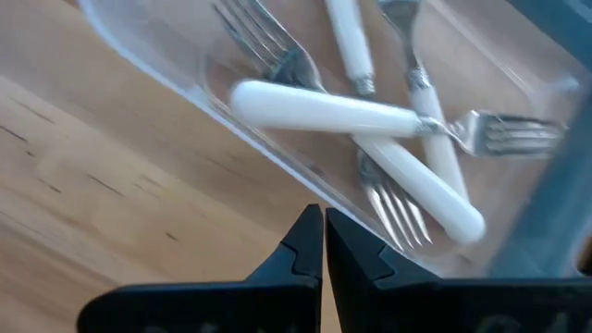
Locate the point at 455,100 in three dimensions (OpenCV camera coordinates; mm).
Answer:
(88, -38, 171)

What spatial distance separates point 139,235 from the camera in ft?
0.481

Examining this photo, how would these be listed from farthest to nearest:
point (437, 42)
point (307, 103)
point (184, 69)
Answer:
1. point (437, 42)
2. point (184, 69)
3. point (307, 103)

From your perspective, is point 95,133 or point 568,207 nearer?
point 95,133

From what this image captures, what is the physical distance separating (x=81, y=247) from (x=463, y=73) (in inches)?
8.68

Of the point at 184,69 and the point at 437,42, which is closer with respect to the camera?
the point at 184,69

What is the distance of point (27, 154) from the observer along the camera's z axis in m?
0.138

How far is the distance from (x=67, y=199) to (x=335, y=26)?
0.154m

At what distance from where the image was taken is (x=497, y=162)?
176 millimetres

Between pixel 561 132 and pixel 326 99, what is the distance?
0.510ft

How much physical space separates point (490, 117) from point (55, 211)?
9.05 inches

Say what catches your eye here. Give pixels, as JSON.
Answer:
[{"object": "clear bin", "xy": [185, 83]}]

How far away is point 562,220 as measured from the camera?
17.3 cm

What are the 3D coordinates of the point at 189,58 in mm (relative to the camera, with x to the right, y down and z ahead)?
(-56, -54, 148)

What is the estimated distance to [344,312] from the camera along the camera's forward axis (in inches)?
3.05

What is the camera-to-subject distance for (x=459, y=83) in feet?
0.560

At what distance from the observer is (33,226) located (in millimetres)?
139

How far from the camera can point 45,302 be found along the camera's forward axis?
140mm
